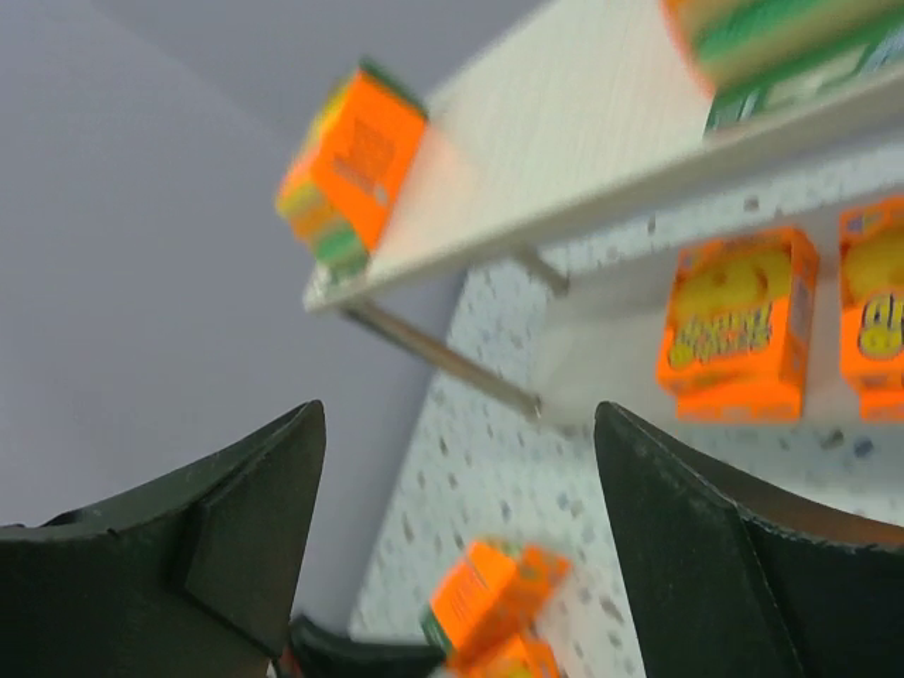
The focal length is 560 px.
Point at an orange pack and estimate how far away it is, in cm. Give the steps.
Position in the image: (739, 317)
Endpoints: (725, 421), (746, 236)
Span in pixels = sqrt((746 - 725)^2 + (421 - 236)^2) = 186 px
Physical span ≈ 15.4 cm
Distance from the camera = focal length * physical span / span in pixels = 560 * 15.4 / 186 = 46.4 cm
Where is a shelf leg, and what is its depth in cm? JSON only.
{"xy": [541, 267], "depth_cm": 65.3}
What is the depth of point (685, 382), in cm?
45.0
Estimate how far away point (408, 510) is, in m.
0.832
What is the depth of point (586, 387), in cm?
58.3
